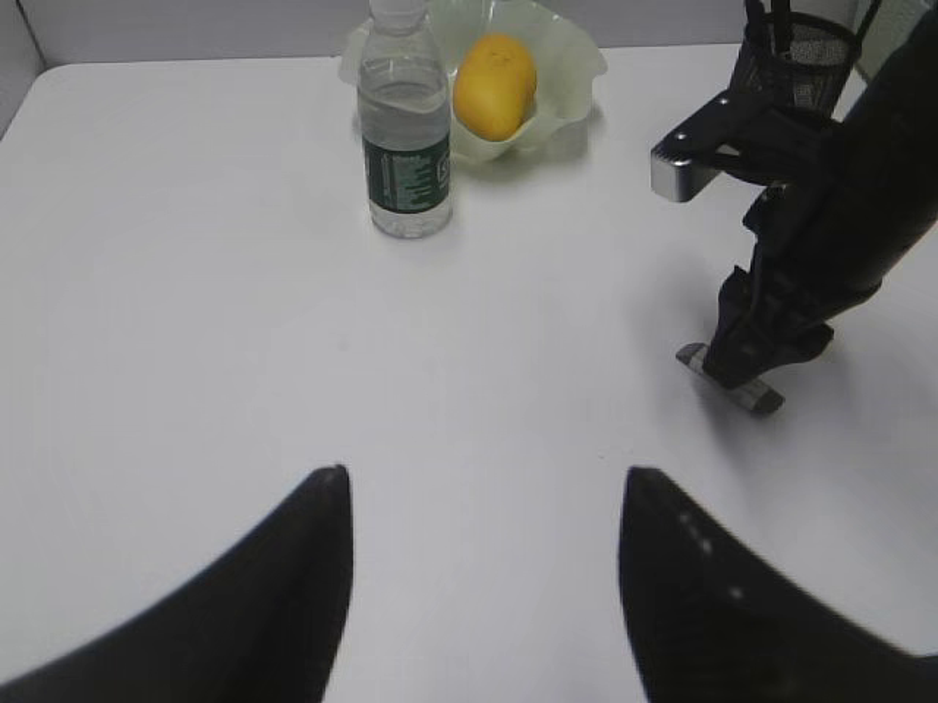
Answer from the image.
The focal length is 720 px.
Query: gap between jaw tips and the bottle?
1: 35.9 centimetres
2: 54.2 centimetres
Result: 1: 35.9 centimetres
